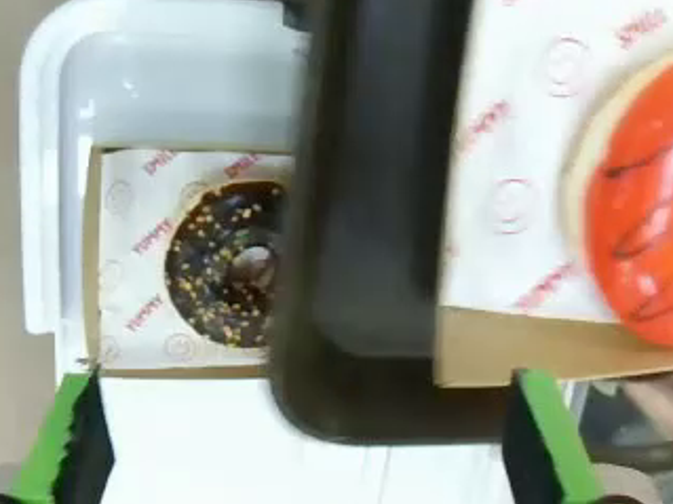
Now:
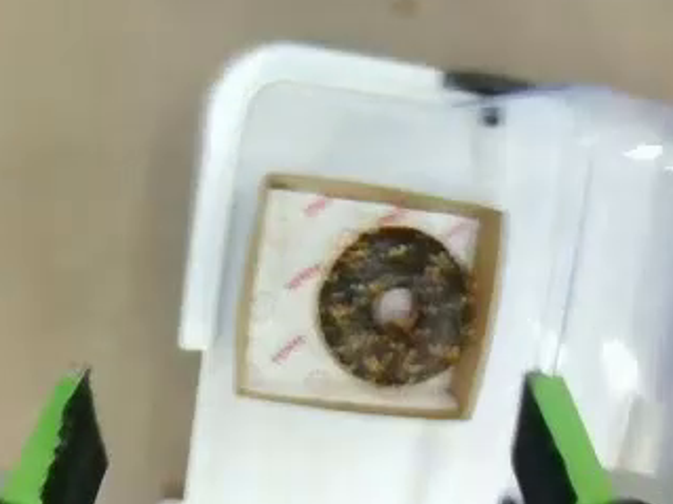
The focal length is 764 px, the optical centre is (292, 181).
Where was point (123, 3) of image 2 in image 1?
out of view
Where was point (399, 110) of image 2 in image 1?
[237, 51]
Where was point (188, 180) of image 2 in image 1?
[12, 149]
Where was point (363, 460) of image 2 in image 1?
[238, 410]
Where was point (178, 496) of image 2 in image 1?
hidden
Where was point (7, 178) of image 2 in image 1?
out of view
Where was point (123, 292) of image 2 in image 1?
out of view
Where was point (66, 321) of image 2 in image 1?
out of view
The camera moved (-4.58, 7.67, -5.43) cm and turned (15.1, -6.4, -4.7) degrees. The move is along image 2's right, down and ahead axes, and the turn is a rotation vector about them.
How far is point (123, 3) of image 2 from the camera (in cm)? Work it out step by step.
Match in image 1: out of view, so can't triangulate
Estimated depth: about 43.9 cm
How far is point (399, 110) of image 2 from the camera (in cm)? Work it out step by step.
Match in image 1: (237, 51)
Lens distortion: small
Without the rotation = (237, 51) rotated by (-15.1, 6.4, 4.7) degrees = (325, 253)
Parallax in y = 253 - 110 = 143 px
Pixels from centre = 253 - 181 = 72 px
Depth = (focal length * move down - pixels from centre * move ahead) / parallax = (764 * 7.67 - 72 * (-5.43)) / 143 = (5859.88 - (-390.96)) / 143 = 6250.84 / 143 = 43.7 cm
